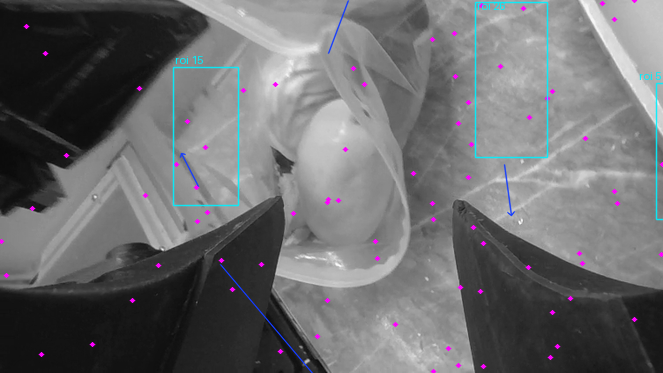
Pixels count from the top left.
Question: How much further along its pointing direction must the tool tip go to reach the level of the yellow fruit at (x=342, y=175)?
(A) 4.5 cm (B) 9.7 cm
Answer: A

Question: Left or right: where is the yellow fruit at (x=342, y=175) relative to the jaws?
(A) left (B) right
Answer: A

